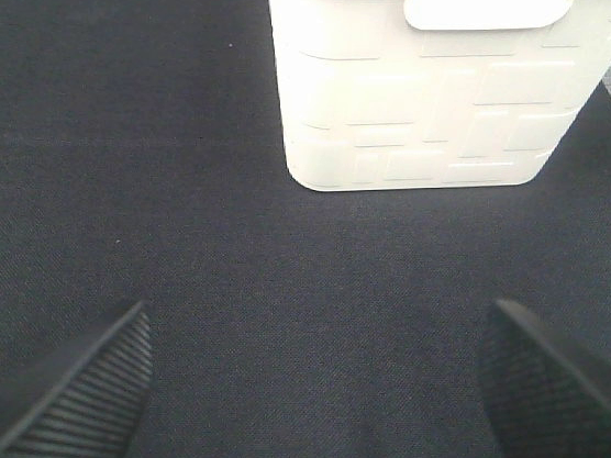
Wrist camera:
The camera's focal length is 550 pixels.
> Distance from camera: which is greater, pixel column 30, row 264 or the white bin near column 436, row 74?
Pixel column 30, row 264 is farther.
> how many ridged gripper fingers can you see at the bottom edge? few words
Two fingers
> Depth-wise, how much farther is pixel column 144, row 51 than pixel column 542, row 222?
The gap is 9.5 cm.
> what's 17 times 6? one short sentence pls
17 times 6 is 102.
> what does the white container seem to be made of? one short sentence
It looks like molded plastic.
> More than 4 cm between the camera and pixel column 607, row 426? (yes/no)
Yes.
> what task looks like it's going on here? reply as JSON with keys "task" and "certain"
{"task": "possibly approaching a white container, or placing something in it", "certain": false}
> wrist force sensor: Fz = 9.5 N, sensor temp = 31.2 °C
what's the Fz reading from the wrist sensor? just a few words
9.5 N
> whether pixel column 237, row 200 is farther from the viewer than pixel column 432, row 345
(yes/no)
Yes.
